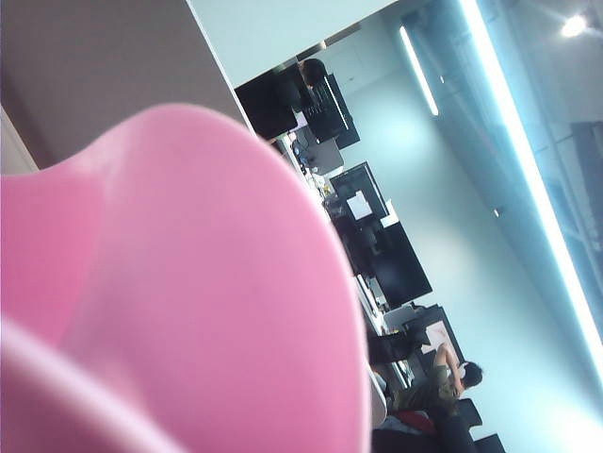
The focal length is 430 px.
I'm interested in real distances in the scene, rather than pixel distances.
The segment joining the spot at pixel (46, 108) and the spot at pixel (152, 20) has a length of 0.20 m.
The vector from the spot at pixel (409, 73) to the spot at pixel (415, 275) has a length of 2.68 m.
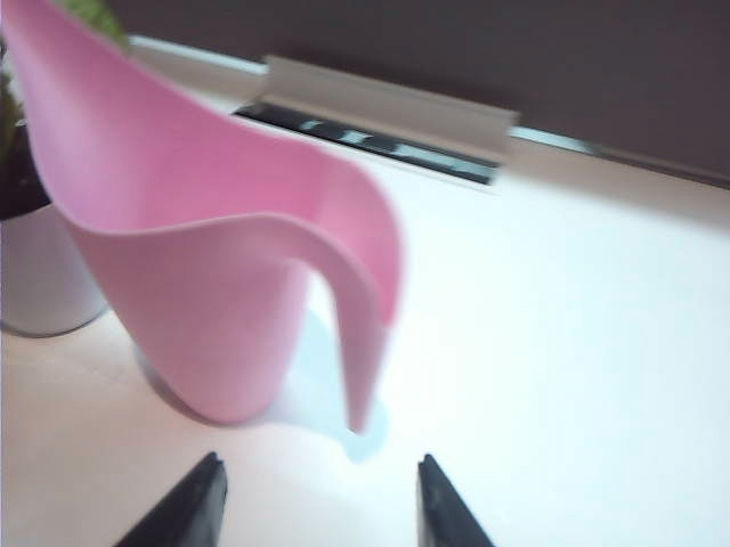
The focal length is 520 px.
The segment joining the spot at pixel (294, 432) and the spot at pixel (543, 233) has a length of 0.34 m.
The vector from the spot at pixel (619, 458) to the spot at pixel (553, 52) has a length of 0.48 m.
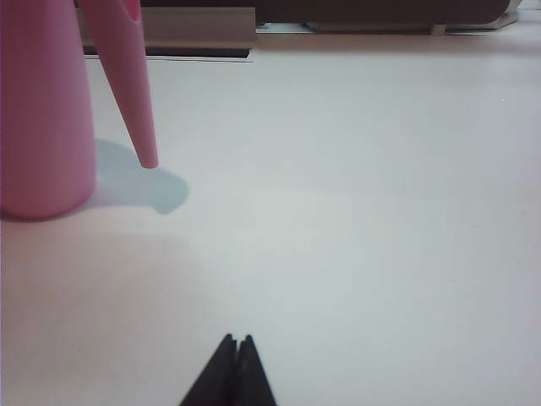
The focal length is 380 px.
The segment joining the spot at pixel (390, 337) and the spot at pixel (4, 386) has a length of 0.21 m.
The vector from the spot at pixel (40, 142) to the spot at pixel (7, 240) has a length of 0.08 m.
